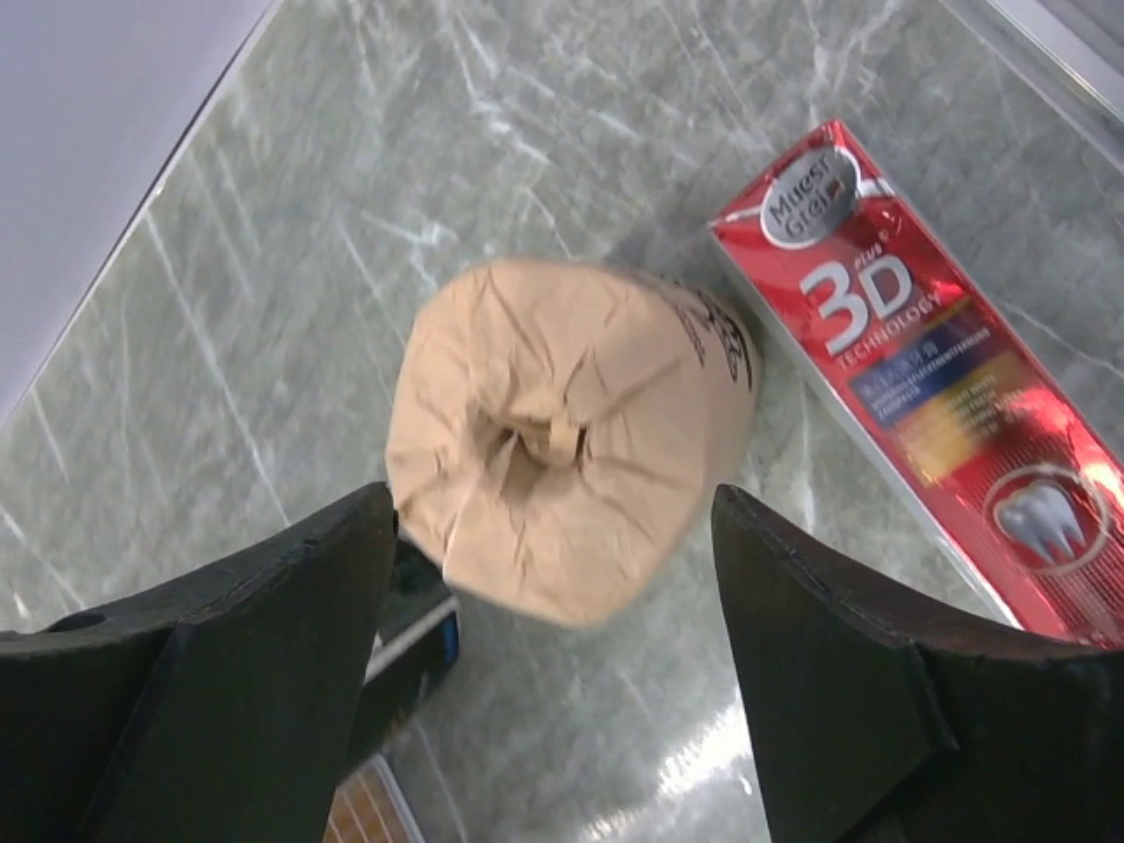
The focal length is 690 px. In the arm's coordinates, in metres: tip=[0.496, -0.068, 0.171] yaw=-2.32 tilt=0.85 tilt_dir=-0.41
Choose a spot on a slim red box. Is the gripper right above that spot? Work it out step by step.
Slim red box: at (887, 325)
Spot straight below the gripper: (612, 473)
Gap right in the picture: about 0.071 m
Gap up in the picture: about 0.041 m
Picture right, in the arm's axes = (cos(yaw), sin(yaw)) = (cos(-2.32), sin(-2.32)) = (-0.681, -0.732)
Picture up, in the arm's axes = (-sin(yaw), cos(yaw)) = (0.732, -0.681)
Move = gap right * picture right + gap up * picture up = 0.071 * (-0.681, -0.732) + 0.041 * (0.732, -0.681) = (-0.018, -0.080) m
Target = tip + move = (0.496, -0.068) + (-0.018, -0.080) = (0.478, -0.148) m
Distance to move = sqrt((-0.018)^2 + (-0.080)^2) = 0.082 m
Lined up (within 0.02 m)? 0.082 >= 0.02, so no
